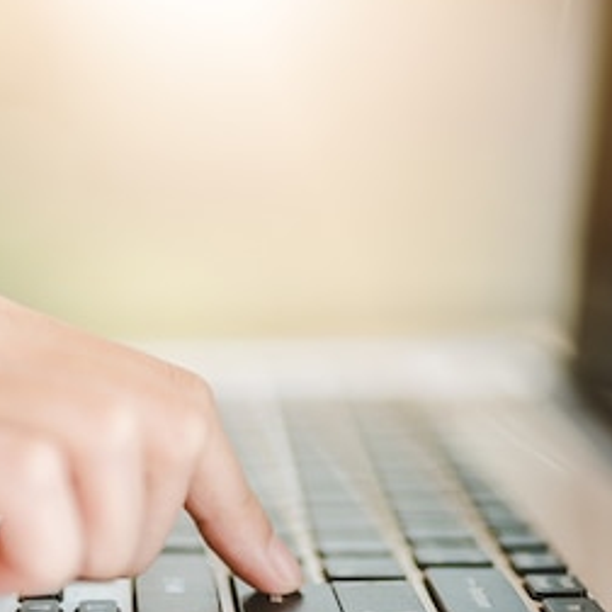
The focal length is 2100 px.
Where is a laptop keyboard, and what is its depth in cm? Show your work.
Position in the image: (358, 557)
Edge pixels: (18, 605), (552, 552)
Size in pixels = sqrt((552 - 18)**2 + (605 - 552)**2) = 537 px
Actual size ~ 10.5 cm
Distance from the camera = focal length * actual size / size in pixels = 2100 * 10.5 / 537 = 41.1 cm
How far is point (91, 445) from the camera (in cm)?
37.4
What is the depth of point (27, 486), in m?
0.369
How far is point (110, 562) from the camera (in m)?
0.379
